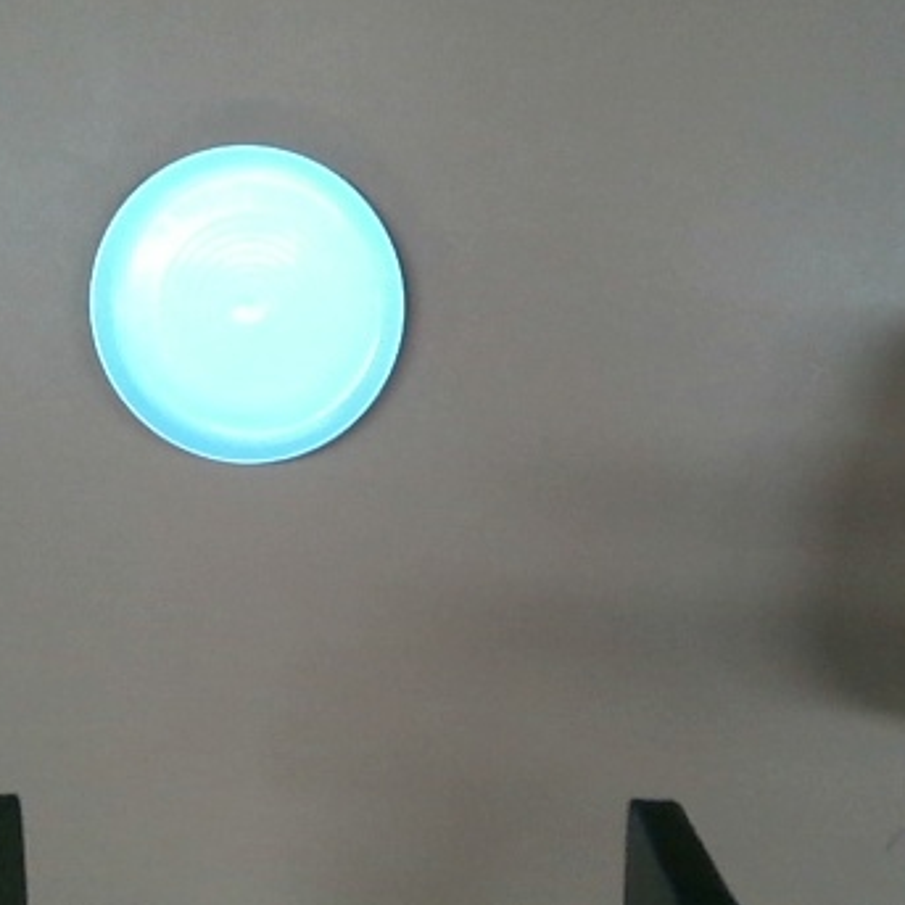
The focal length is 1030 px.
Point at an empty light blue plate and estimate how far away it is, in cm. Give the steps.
Location: (246, 302)
Edges: (248, 146), (248, 463)
Apparent size = 463 - 146 = 317 px
Actual size: about 18.5 cm
Distance from the camera = focal length * actual size / apparent size = 1030 * 18.5 / 317 = 60.1 cm
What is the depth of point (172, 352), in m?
0.614
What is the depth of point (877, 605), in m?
0.647
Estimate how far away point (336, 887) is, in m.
0.672
